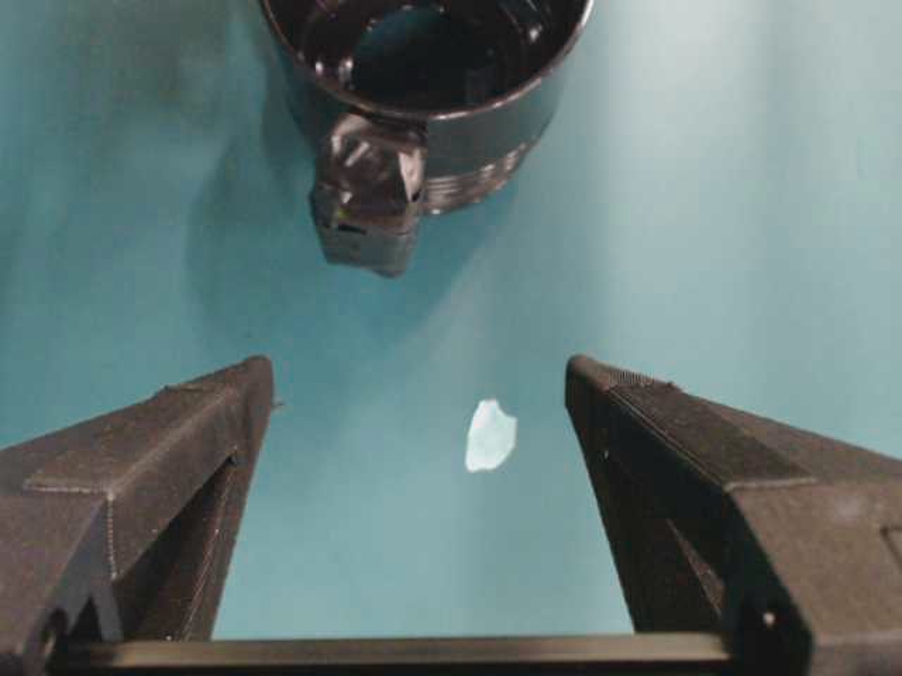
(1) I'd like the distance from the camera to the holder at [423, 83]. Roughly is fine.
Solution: About 25 centimeters.
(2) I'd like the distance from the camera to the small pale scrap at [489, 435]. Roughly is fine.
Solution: About 23 centimeters.
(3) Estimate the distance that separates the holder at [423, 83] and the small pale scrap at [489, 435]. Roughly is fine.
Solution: About 10 centimeters.
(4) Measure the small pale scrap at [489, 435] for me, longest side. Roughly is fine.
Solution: About 2 centimeters.
